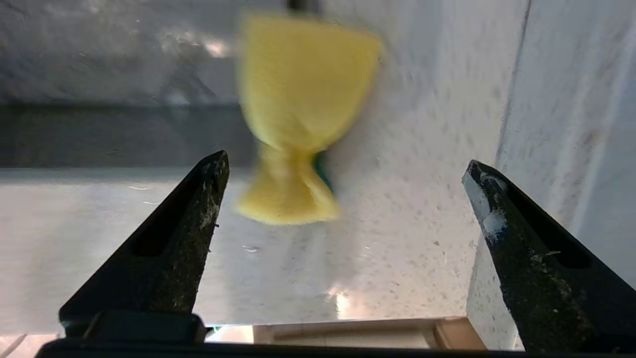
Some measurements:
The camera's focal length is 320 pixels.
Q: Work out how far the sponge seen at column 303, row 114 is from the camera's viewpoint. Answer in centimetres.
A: 13.9 cm
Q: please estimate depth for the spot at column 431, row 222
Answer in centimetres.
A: 18.0 cm
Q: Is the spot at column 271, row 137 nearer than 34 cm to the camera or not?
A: yep
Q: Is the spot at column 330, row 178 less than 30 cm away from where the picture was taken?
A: yep
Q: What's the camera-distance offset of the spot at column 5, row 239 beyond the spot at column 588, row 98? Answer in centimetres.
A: 3.7 cm
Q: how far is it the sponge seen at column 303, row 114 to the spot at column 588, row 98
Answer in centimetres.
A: 11.7 cm
